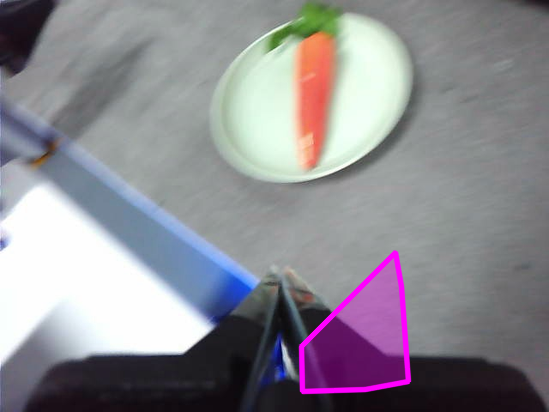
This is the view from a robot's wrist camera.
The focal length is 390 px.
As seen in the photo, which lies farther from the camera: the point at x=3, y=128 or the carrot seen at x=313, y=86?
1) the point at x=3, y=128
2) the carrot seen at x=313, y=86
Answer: 1)
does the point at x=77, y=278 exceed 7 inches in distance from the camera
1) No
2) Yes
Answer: 2)
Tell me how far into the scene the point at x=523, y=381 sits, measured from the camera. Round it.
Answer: 2 inches.
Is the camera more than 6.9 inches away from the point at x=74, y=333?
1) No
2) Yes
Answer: 2)
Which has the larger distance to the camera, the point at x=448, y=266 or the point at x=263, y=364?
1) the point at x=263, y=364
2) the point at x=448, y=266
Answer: 2)
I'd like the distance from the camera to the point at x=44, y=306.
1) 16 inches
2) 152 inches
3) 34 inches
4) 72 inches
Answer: 1)
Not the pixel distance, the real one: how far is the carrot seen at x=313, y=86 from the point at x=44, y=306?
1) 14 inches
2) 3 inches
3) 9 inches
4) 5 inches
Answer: 1)
